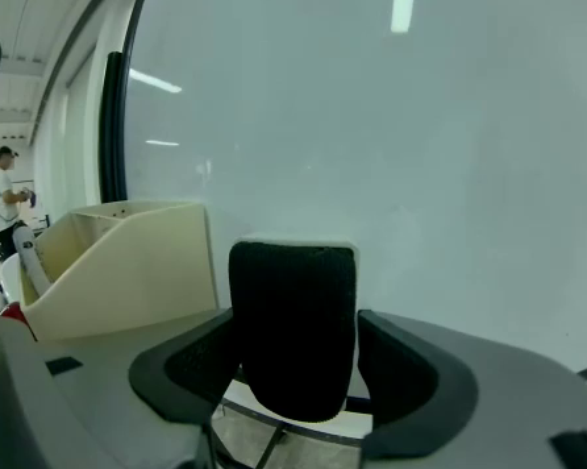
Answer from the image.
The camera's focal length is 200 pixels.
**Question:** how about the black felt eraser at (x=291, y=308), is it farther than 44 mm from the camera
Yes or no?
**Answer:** Yes.

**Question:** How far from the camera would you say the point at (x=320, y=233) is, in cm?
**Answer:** 10.0 cm.

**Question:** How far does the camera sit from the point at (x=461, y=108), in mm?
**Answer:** 61 mm.

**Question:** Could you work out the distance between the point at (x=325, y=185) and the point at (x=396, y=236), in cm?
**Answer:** 4.1 cm.

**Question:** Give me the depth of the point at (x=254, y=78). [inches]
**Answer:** 3.5 in.

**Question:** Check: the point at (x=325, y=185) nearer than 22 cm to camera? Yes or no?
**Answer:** Yes.

